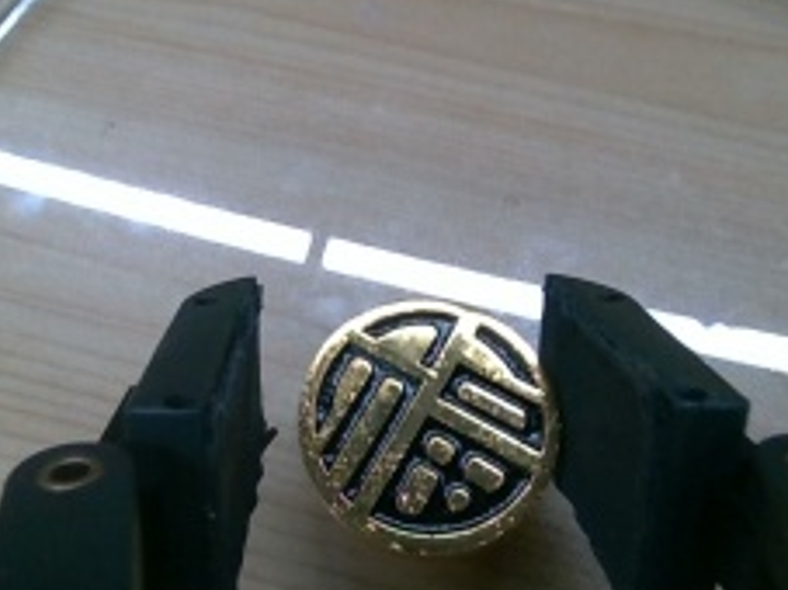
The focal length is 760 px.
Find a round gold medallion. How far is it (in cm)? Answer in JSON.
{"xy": [428, 428], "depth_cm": 8.7}
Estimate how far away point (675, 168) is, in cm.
14.0
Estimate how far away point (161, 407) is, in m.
0.07
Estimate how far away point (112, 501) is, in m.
0.06
